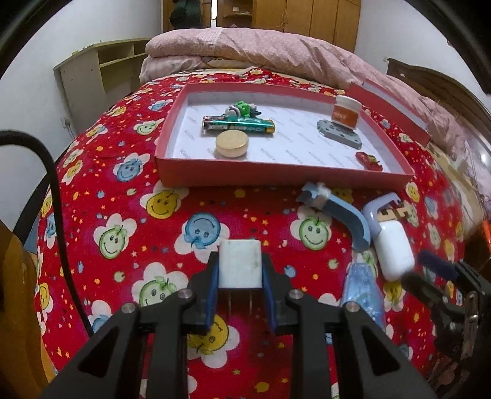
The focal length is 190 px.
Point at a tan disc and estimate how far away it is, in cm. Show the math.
Position in the image: (232, 144)
Opposite edges: (215, 144), (248, 144)
Apparent span = 248 - 215 = 33 px
Physical span ≈ 3.0 cm
Depth = focal length * physical span / apparent span = 190 * 3.0 / 33 = 17.3 cm
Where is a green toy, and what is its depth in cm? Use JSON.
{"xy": [242, 109], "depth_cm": 19.9}
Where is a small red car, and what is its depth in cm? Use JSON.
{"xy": [370, 160], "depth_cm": 17.5}
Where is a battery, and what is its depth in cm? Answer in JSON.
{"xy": [238, 124], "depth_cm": 18.5}
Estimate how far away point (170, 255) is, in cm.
12.4
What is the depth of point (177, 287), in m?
0.11
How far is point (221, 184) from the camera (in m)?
0.15
